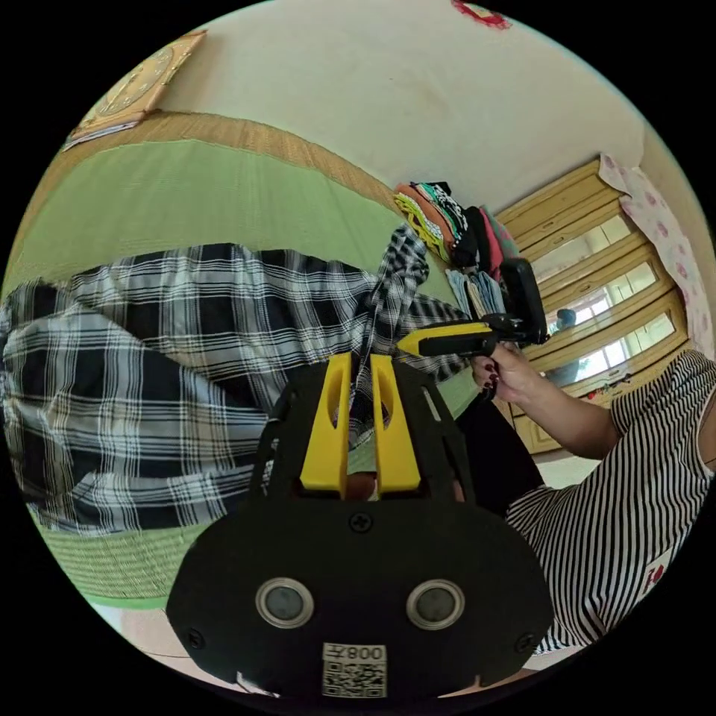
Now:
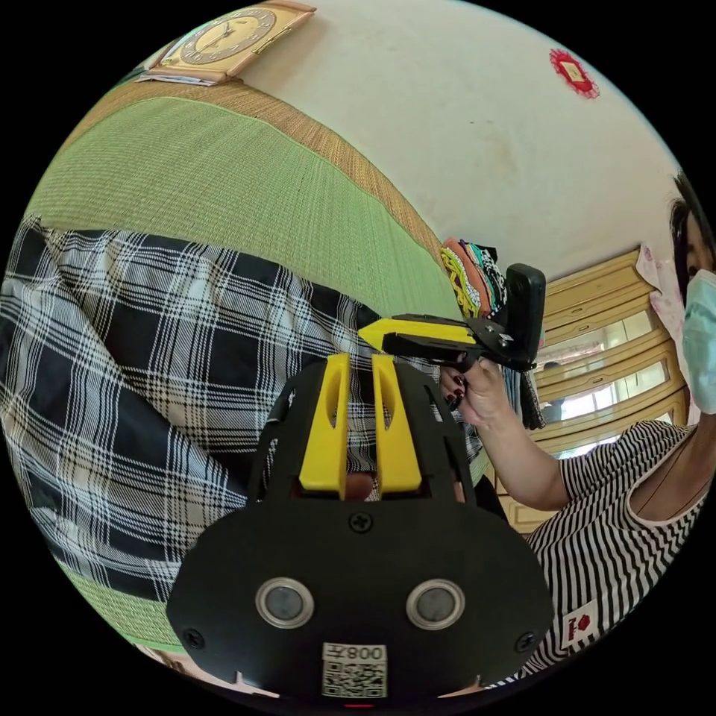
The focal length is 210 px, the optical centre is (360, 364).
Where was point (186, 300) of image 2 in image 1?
[174, 287]
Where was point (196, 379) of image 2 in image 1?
[193, 333]
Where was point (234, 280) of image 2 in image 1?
[204, 264]
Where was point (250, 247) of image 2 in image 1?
[210, 240]
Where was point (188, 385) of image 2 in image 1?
[188, 339]
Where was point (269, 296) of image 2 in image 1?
[231, 266]
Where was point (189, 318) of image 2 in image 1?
[179, 297]
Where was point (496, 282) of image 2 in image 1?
[453, 212]
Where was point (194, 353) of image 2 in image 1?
[188, 317]
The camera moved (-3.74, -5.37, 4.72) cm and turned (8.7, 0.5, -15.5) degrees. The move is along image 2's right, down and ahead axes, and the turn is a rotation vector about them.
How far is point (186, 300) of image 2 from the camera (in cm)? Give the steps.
In image 1: (174, 287)
Lens distortion: too large to triangulate
Estimated depth ≈ 11.0 cm
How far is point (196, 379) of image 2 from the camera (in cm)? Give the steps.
In image 1: (193, 333)
Lens distortion: too large to triangulate
Estimated depth ≈ 11.0 cm
